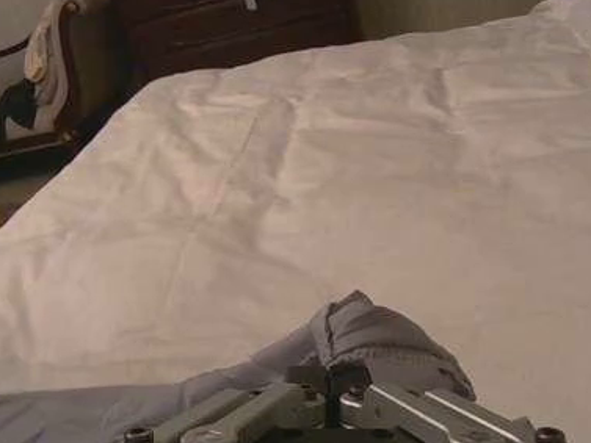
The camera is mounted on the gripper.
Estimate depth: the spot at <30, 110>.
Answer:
3161 millimetres
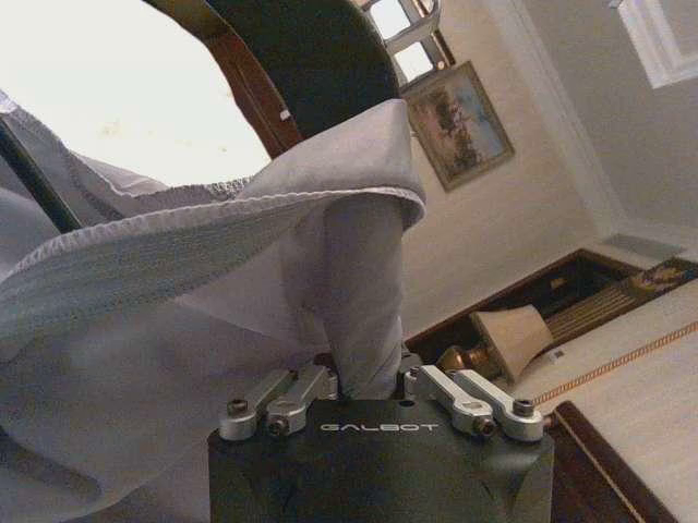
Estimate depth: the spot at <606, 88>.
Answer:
2797 millimetres
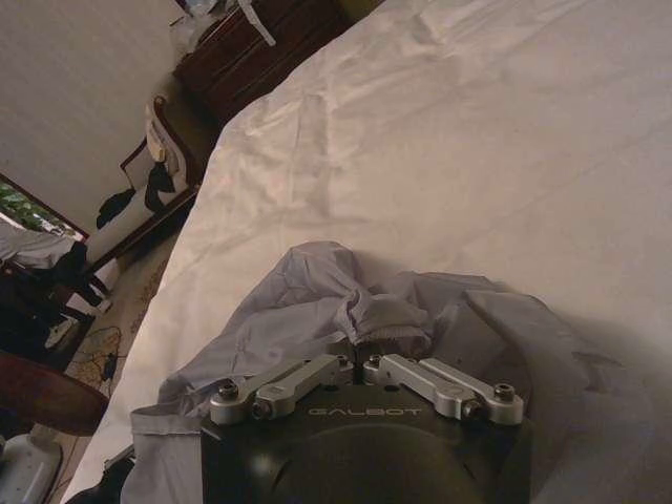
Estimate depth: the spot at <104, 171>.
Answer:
3838 millimetres
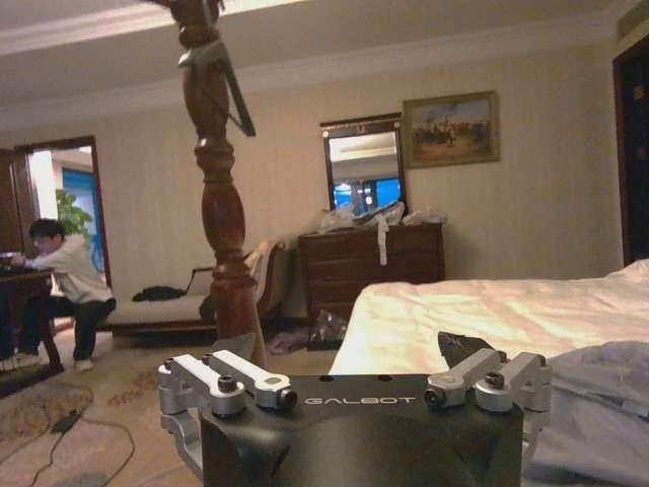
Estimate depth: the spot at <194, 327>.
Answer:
3262 millimetres
